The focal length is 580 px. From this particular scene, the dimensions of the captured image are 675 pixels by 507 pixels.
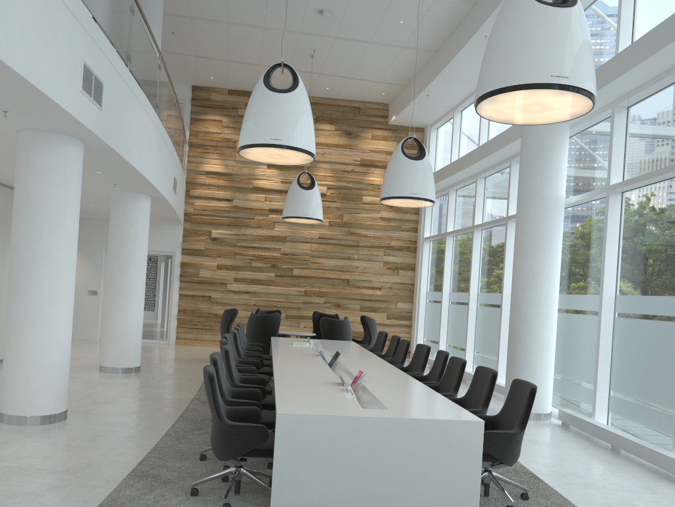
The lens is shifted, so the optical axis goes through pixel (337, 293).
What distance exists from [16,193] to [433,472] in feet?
16.8

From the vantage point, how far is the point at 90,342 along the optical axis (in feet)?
47.5

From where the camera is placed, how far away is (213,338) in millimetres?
15158

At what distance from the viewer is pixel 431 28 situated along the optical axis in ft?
36.3

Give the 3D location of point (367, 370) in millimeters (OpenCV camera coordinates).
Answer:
(344, 869, 6697)

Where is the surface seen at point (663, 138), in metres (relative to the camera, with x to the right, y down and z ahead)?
(3.76, -1.79, 6.74)

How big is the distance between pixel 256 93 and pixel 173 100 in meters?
5.38

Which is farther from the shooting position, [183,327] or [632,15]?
[183,327]

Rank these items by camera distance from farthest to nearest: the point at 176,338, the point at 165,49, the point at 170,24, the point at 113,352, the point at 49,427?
the point at 176,338 > the point at 165,49 > the point at 170,24 > the point at 113,352 > the point at 49,427

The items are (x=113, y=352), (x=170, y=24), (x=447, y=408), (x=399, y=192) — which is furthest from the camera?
(x=170, y=24)

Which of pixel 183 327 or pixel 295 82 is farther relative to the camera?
pixel 183 327

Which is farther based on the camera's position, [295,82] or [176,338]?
[176,338]

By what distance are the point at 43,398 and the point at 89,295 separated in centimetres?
936

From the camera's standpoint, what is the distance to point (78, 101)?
5616 millimetres

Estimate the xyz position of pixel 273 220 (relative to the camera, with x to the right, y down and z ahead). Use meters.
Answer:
(-1.68, -1.92, 15.25)

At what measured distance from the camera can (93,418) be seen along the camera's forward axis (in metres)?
6.62

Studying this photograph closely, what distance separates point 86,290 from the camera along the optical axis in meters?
14.9

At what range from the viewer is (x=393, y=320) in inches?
611

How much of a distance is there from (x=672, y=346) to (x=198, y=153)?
1209 centimetres

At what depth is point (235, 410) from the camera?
4676 millimetres

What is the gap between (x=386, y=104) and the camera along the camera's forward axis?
1550cm

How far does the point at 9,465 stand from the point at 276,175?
11.4 metres

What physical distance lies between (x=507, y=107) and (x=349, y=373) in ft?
10.6
